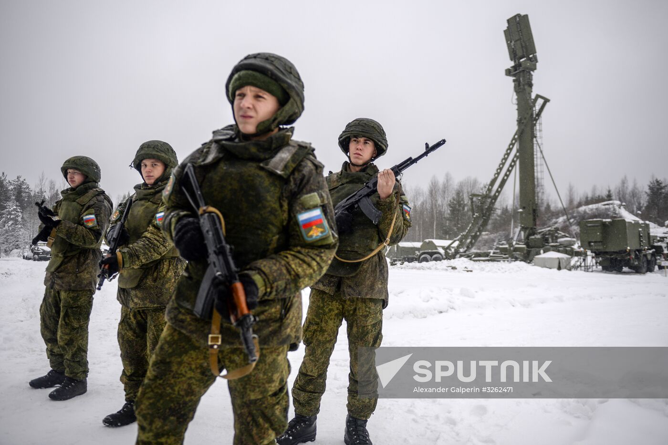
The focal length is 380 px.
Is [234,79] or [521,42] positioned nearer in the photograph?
[234,79]

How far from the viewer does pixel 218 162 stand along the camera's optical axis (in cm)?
181

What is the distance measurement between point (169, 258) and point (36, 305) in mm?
5449

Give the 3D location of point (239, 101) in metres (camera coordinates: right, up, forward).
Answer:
(-0.45, 0.58, 1.84)

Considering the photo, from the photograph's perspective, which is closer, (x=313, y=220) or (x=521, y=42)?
(x=313, y=220)

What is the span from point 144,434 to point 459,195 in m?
46.8

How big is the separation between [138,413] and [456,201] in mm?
46100

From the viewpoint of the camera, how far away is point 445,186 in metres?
61.5

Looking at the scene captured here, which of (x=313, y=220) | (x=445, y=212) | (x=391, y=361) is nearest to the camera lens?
(x=313, y=220)

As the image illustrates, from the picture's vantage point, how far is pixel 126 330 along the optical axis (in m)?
3.24

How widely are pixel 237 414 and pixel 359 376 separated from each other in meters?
1.38

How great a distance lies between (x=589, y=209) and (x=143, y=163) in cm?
4952

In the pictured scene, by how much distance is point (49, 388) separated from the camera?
3.79 metres

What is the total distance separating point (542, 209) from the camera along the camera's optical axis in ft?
193

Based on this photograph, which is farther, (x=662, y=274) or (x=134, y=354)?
(x=662, y=274)

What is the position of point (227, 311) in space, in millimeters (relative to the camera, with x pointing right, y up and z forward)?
(-400, -336, 1449)

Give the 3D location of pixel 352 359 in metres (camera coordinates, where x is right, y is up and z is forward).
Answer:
(0.15, -1.07, 3.00)

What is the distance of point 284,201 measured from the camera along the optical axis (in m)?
1.76

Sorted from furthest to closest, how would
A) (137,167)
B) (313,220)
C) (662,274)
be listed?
(662,274) → (137,167) → (313,220)

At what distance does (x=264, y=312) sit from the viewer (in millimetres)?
1676

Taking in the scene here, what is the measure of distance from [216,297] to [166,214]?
75 centimetres

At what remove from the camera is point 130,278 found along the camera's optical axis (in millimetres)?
3186

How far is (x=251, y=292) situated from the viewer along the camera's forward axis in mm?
1460
